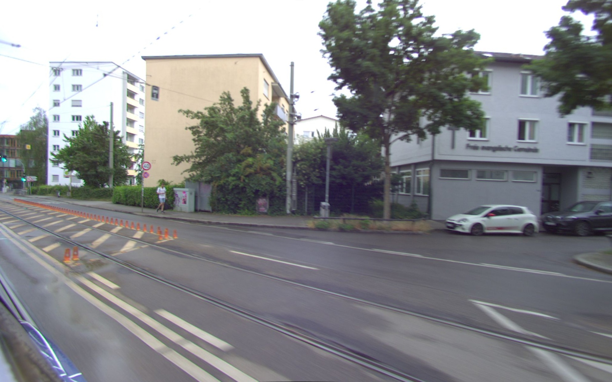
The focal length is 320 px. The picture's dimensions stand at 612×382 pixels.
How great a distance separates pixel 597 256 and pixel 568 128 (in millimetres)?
14471

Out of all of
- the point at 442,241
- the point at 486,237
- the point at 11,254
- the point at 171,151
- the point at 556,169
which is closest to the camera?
the point at 11,254

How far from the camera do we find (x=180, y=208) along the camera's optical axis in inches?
855

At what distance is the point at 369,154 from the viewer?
19803mm

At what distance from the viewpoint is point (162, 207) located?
20648 mm

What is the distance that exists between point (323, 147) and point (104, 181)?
30644 mm

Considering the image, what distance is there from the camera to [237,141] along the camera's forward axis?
21.6 meters

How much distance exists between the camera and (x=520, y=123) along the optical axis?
21.1 m

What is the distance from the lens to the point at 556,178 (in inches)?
859

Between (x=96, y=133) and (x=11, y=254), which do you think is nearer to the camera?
(x=11, y=254)

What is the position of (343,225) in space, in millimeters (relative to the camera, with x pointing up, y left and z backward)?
(-1623, -1956, -14705)

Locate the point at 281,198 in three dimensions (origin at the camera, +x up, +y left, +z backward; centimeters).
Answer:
(-50, 124, -1980)

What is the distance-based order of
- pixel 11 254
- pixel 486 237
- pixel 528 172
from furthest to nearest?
1. pixel 528 172
2. pixel 486 237
3. pixel 11 254

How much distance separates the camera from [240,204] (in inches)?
798

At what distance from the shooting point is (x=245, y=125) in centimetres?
2141

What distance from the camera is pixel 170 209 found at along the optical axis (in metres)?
22.4

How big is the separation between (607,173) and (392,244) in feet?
64.5

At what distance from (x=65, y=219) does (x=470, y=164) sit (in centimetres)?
2256

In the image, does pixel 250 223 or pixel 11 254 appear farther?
pixel 250 223

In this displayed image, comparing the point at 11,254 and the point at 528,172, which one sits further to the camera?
the point at 528,172

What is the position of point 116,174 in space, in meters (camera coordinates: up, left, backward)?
(1.92, 23.36, -40.31)

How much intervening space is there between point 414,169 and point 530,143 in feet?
22.9

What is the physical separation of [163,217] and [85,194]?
83.0 ft
